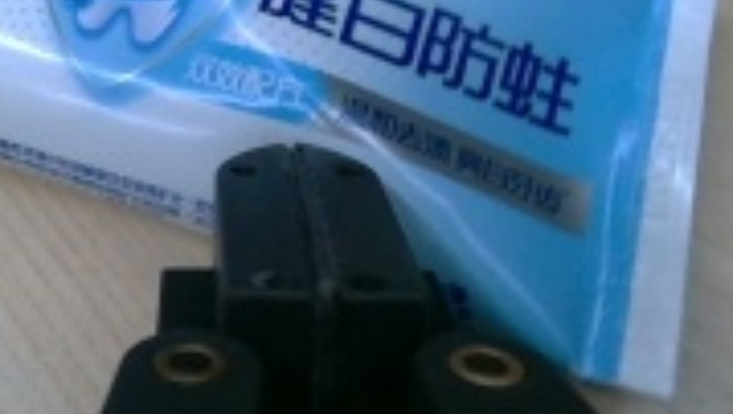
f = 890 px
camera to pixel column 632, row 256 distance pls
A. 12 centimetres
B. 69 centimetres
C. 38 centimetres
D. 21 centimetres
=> A. 12 centimetres
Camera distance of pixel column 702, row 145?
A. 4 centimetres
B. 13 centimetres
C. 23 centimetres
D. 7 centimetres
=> B. 13 centimetres
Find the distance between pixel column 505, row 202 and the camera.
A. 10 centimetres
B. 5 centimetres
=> A. 10 centimetres
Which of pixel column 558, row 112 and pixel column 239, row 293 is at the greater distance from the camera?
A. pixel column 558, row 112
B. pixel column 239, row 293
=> A. pixel column 558, row 112
